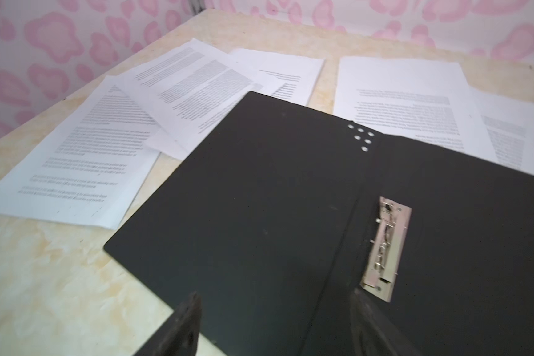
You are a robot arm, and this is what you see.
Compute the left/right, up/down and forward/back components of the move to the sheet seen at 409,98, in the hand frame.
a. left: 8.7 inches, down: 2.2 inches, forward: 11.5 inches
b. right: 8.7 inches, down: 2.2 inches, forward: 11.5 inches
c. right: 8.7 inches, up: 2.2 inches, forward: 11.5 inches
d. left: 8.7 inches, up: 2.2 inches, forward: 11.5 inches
c.
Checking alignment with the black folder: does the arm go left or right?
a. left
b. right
a.
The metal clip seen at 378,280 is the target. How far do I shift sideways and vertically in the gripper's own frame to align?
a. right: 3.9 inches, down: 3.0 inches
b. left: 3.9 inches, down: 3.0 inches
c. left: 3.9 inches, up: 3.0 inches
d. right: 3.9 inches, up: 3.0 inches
a.
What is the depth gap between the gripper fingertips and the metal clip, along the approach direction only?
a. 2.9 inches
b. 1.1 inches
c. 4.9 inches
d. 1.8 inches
a.
